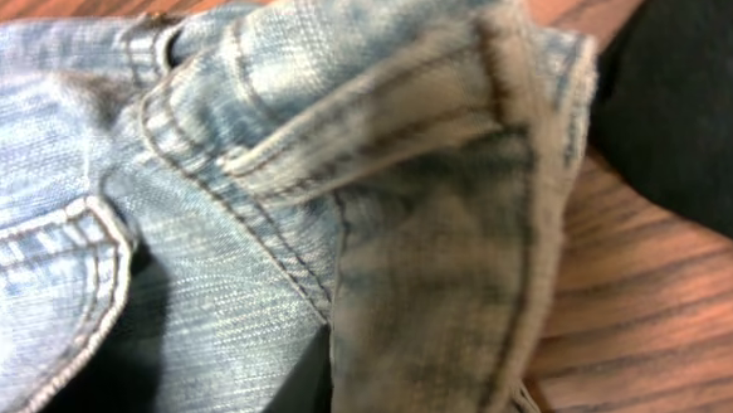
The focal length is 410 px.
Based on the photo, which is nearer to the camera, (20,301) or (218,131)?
(218,131)

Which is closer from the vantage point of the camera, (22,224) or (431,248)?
(431,248)

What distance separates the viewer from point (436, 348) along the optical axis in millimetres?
81

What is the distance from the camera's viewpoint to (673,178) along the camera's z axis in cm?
8.7

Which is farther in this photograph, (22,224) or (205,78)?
(22,224)

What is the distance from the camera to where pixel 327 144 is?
9.4 centimetres

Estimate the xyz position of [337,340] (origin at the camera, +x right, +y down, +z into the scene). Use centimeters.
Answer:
(-0.6, 2.7, 8.3)

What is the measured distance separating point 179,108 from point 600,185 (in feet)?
0.340

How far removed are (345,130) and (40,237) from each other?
100mm

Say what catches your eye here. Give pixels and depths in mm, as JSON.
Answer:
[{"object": "patch pocket", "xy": [48, 277], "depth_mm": 122}, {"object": "black cloth", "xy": [702, 113], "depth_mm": 83}]

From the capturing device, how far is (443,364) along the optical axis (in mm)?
80

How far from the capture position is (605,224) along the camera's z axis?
0.093 meters

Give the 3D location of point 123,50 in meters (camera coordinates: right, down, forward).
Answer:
(-0.066, -0.043, 0.111)

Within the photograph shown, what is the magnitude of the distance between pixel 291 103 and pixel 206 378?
0.079 meters

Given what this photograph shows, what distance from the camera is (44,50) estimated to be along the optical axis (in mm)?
116

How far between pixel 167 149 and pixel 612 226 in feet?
0.362

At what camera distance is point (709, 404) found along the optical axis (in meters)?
0.091

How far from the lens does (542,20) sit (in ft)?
0.304
